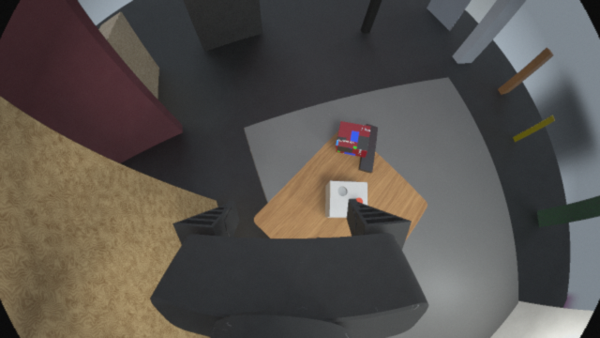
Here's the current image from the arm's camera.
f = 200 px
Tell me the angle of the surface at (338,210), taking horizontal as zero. Around 0°.
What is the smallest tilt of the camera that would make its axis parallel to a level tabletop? Around 75°.
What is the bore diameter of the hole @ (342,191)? Around 20 mm.
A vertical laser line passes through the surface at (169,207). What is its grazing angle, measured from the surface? Around 0°.
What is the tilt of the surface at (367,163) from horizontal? Around 1°.
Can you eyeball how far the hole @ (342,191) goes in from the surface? Around 8 mm.
